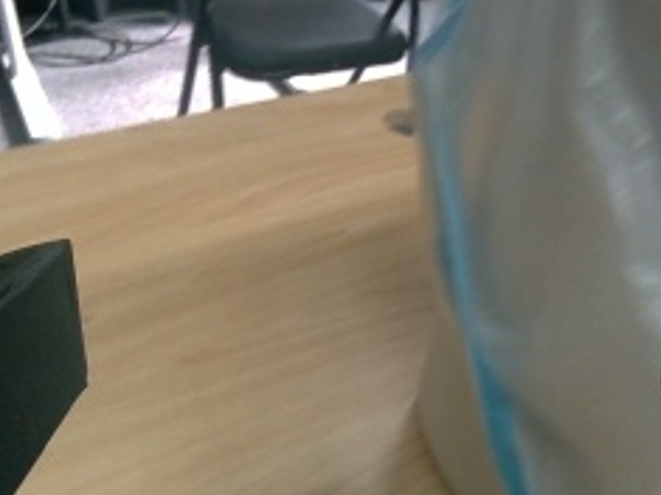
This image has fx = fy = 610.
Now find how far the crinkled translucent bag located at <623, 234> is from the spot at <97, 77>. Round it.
196 centimeters
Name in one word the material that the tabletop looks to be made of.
Wood
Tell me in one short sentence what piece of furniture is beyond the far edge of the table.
A black chair is beyond the far edge of the table.
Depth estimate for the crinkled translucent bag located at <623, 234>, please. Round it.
15 centimeters
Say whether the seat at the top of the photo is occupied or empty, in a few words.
It looks empty.
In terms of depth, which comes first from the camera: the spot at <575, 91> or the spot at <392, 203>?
The spot at <575, 91>
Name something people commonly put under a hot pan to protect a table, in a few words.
A trivet
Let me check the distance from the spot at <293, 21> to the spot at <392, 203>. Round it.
81 centimeters
